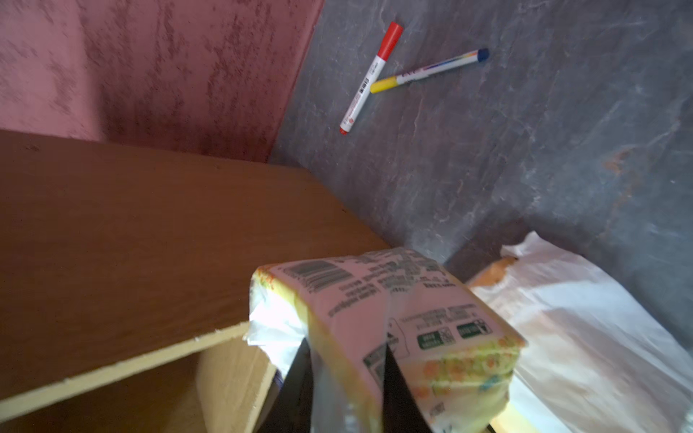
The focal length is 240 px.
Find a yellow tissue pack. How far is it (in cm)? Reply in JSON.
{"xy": [376, 300], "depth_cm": 9.4}
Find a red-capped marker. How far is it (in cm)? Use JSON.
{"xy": [395, 29], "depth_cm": 29.6}
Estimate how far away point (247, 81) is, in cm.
46.7
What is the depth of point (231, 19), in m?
0.393
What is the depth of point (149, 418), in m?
0.328
